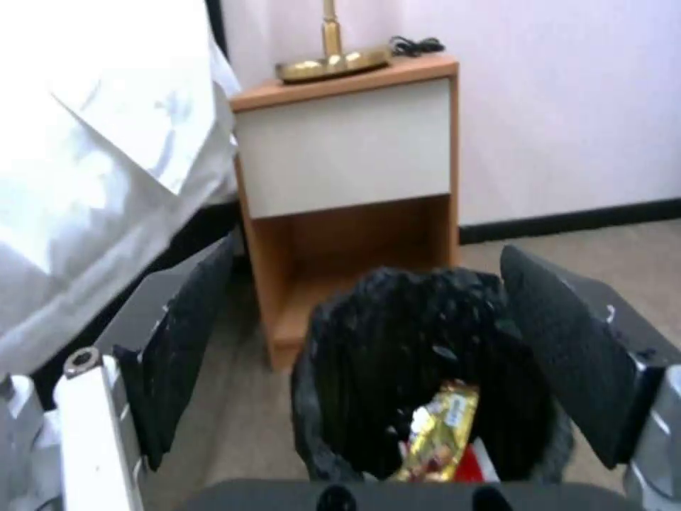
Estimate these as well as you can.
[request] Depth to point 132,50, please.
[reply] roughly 35.0 cm
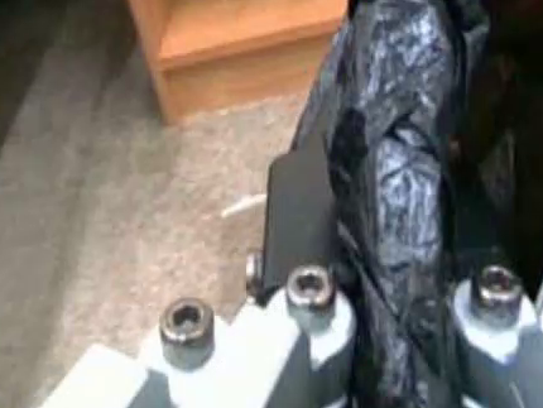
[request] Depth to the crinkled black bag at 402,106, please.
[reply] roughly 10.3 cm
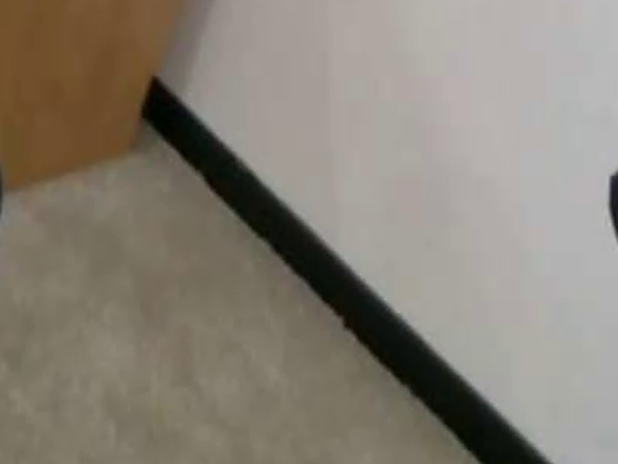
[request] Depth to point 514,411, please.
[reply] roughly 89.3 cm
